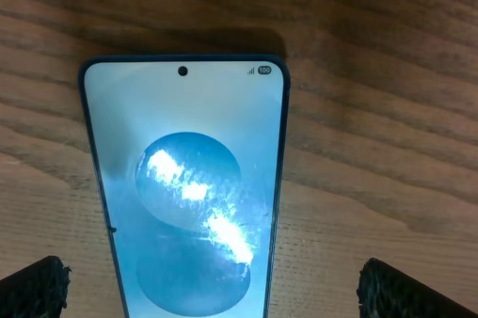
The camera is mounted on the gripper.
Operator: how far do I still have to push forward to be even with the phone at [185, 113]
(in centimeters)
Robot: Roughly 4.0 cm.
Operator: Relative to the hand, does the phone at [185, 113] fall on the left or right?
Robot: Left.
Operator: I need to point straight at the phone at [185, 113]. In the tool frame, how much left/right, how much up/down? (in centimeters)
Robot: 1.0 cm left, 4.0 cm up.
